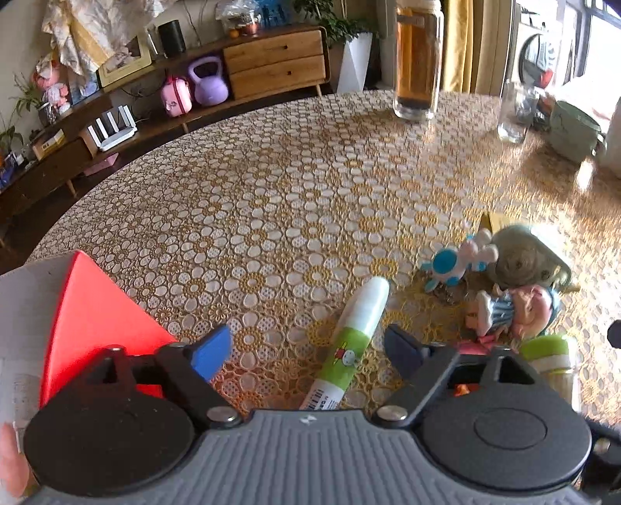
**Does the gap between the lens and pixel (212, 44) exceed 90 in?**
nope

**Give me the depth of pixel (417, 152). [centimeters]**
30 cm

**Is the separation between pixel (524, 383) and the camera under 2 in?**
nope

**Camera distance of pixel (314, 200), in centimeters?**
26 cm

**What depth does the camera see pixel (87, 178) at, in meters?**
1.40 m

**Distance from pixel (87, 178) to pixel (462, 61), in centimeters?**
230 cm

